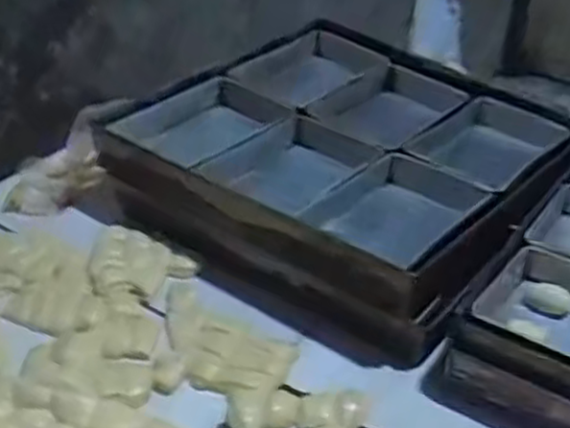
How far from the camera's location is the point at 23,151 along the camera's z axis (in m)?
1.50

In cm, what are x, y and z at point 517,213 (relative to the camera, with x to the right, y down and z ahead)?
(27.8, 0.0, 89.0)

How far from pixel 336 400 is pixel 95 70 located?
1.15 metres

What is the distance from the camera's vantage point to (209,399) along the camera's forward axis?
713mm

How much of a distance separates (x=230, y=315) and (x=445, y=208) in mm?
299

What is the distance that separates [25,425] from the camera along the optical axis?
0.68m

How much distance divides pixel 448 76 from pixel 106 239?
0.56 metres

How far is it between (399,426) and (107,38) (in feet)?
4.01

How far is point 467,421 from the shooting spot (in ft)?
2.29

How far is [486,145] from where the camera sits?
1.05m

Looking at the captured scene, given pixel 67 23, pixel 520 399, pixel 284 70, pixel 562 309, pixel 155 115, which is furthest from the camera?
pixel 67 23

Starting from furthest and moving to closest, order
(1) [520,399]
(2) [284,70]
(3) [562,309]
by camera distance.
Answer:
(2) [284,70]
(3) [562,309]
(1) [520,399]

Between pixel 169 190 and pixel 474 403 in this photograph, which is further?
pixel 169 190

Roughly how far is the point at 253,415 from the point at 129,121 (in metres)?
0.47

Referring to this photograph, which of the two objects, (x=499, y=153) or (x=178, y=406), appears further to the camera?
(x=499, y=153)

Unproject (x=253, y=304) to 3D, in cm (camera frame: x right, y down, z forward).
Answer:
(-3.5, 10.1, 83.2)

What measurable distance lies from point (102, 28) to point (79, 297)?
0.96 meters

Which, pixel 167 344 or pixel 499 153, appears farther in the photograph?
pixel 499 153

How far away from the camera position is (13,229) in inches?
37.42

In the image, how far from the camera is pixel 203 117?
3.443 feet

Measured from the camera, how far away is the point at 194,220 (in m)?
0.88

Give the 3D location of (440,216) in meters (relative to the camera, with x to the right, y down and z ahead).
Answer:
(0.190, 0.003, 0.909)

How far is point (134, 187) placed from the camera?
3.075 ft
